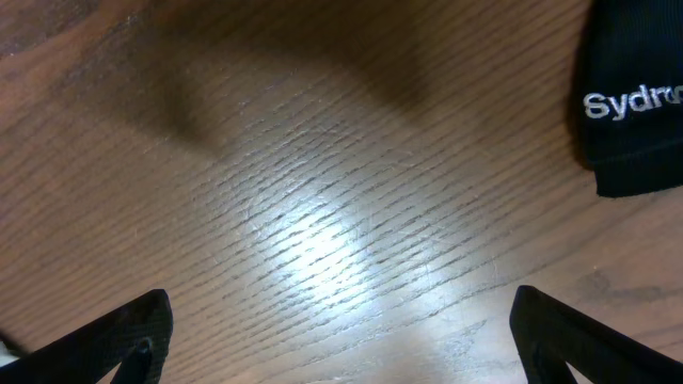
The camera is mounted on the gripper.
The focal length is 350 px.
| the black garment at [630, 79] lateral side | Right. |
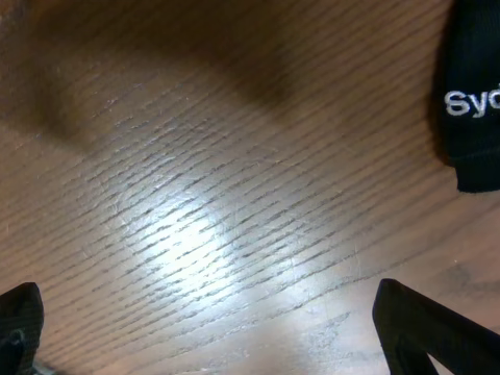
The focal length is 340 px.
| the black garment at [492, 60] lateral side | Right. |
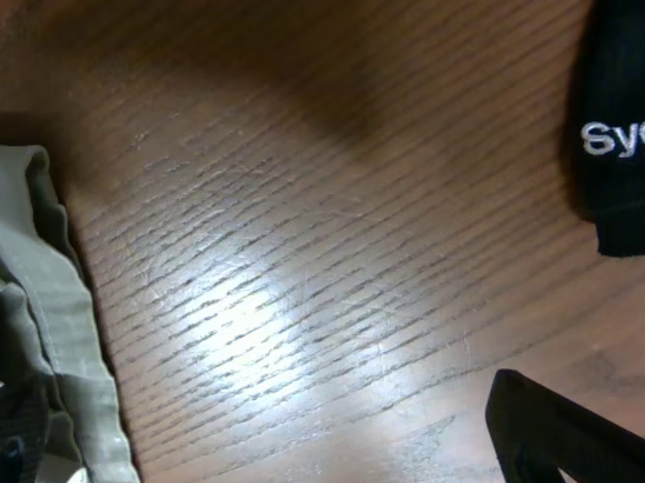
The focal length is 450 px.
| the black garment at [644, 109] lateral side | Right. |
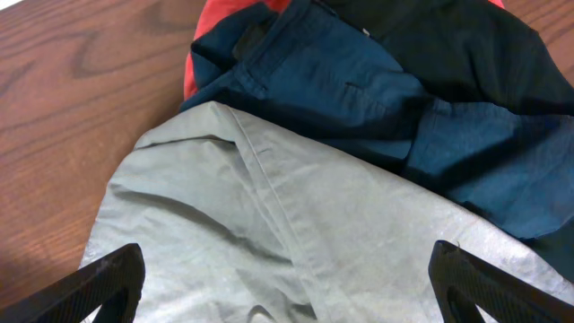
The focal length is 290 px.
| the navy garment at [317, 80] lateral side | Right. |
